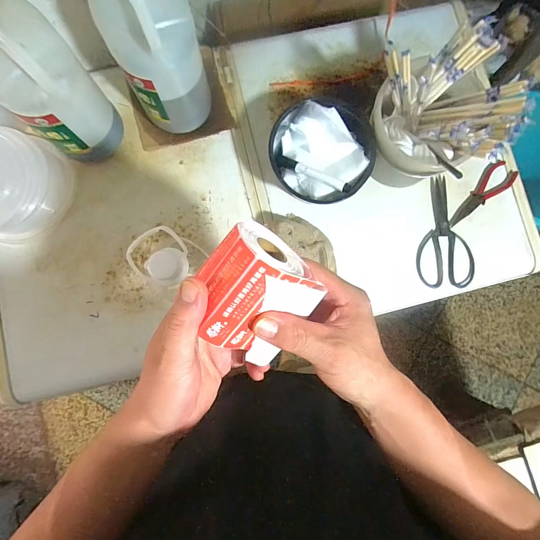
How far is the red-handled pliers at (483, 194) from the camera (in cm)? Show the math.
Edge pixels: (448, 221), (518, 172)
Actual size parallel to the image plane ~ 15.7 cm
Size in pixels = sqrt((518 - 448)**2 + (221 - 172)**2) = 85 px
Focal length ~ 320 px
Distance from the camera = focal length * actual size / size in pixels = 320 * 15.7 / 85 = 59.1 cm
